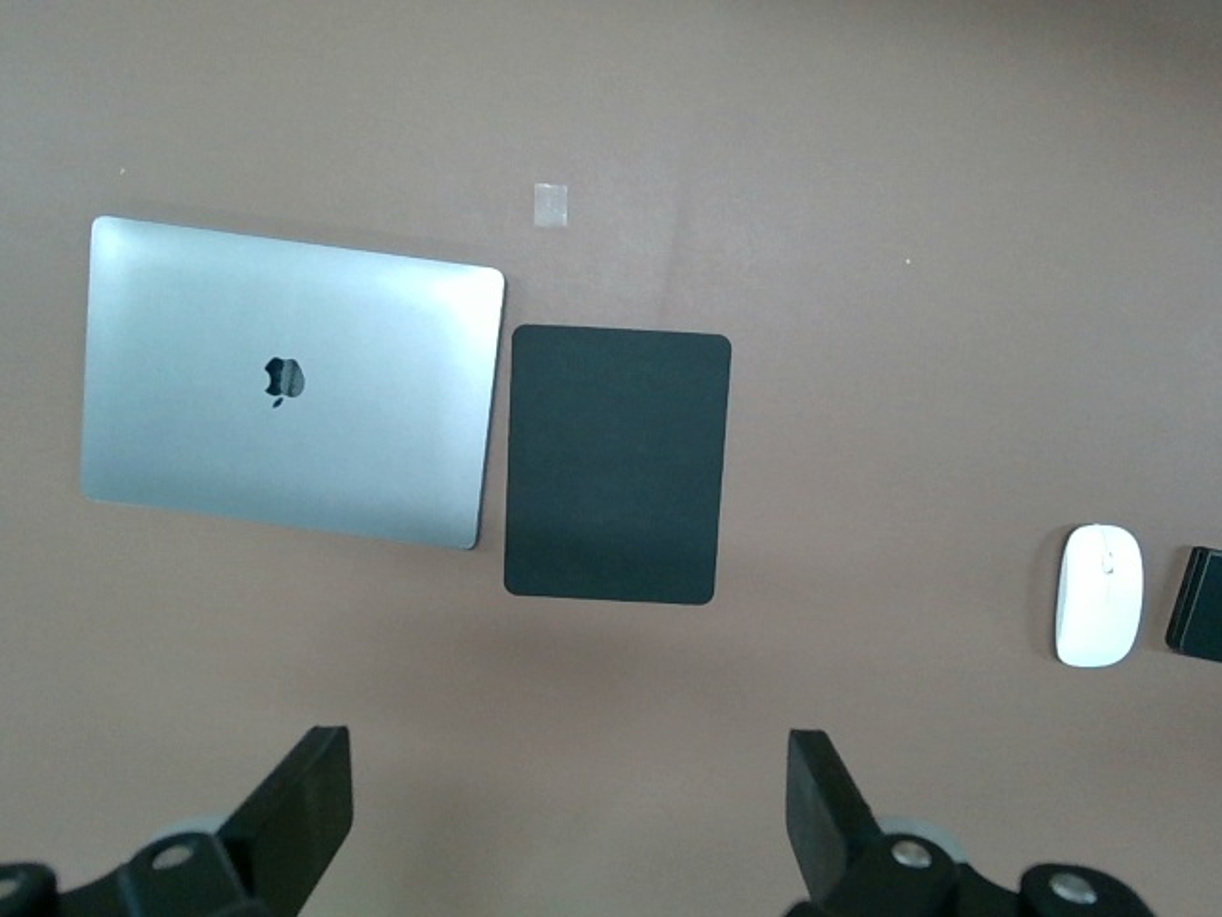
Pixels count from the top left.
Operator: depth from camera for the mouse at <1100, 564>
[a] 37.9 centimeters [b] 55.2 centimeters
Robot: b
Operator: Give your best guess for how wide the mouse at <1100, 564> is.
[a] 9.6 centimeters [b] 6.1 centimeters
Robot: b
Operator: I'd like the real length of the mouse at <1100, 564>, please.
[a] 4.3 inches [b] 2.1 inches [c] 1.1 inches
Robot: a
